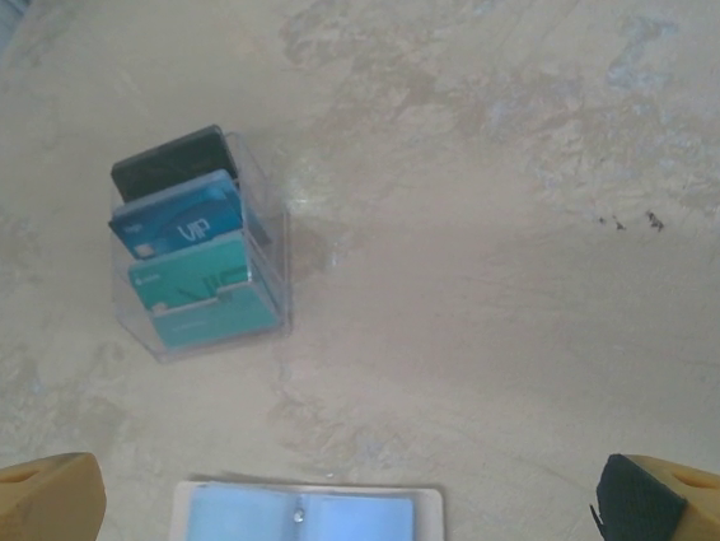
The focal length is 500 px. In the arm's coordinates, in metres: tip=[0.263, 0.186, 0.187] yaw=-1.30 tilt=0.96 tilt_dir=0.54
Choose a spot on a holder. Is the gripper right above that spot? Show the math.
Holder: pixel (272, 281)
Spot straight below the gripper: (486, 513)
Offset right in the picture ≈ -0.113 m
Offset up in the picture ≈ 0.133 m
Picture right, in the arm's axes = (cos(yaw), sin(yaw)) = (cos(-1.30), sin(-1.30)) = (0.267, -0.964)
Picture up, in the arm's axes = (-sin(yaw), cos(yaw)) = (0.964, 0.267)
Move = offset right * picture right + offset up * picture up = -0.113 * (0.267, -0.964) + 0.133 * (0.964, 0.267) = (0.098, 0.144) m
Target = tip + move = (0.263, 0.186) + (0.098, 0.144) = (0.361, 0.330) m
Distance to move = sqrt(0.098^2 + 0.144^2) = 0.174 m
Lined up (within 0.02 m)? 0.174 >= 0.02, so no
